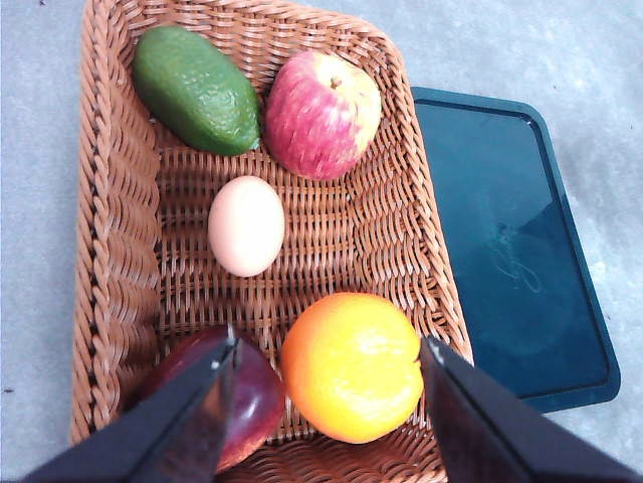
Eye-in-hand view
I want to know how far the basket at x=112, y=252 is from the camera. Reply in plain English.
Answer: It's roughly 8.3 in from the lens.
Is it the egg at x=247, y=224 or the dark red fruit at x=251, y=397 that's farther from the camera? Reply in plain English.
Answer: The egg is the farther one.
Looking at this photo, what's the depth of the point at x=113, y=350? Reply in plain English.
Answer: Estimated at 7.8 in.
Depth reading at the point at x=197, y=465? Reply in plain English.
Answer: Looks like 3.8 in.
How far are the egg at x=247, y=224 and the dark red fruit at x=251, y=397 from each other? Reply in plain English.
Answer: Approximately 3.6 in.
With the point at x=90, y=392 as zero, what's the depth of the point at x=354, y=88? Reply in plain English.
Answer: It's 3.4 in deeper.
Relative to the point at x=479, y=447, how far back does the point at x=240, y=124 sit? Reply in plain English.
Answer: The point at x=240, y=124 sits 7.2 in further back.
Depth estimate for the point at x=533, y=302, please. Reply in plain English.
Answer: 14.6 in.
